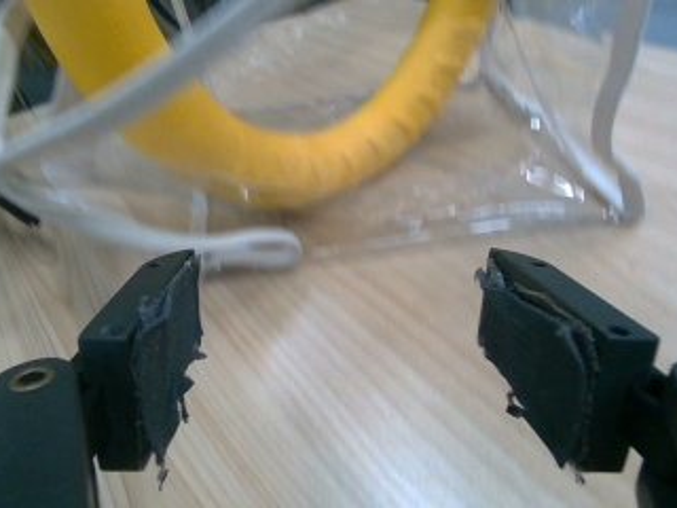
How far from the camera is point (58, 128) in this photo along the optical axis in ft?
0.421

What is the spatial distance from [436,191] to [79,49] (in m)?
0.205

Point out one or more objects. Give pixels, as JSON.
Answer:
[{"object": "yellow ring", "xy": [299, 168]}]

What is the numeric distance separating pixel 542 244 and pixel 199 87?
0.189 metres

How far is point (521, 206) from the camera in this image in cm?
27.5

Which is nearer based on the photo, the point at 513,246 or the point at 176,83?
the point at 176,83

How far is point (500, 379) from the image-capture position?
0.198 metres

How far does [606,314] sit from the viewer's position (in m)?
0.077

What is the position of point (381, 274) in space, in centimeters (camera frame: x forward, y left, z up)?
(24.5, -2.2, -1.1)

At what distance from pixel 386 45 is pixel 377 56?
2.8 cm

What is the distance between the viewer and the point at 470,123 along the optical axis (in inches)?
13.51

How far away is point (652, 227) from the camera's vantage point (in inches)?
10.15

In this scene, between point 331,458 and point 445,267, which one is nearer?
point 331,458

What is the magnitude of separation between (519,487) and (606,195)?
0.178m

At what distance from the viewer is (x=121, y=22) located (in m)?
0.160

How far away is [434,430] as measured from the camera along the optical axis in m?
0.183

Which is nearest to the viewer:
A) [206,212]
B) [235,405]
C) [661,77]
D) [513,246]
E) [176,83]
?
[176,83]

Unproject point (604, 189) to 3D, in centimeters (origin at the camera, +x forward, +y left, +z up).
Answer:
(27.5, -15.1, 3.7)
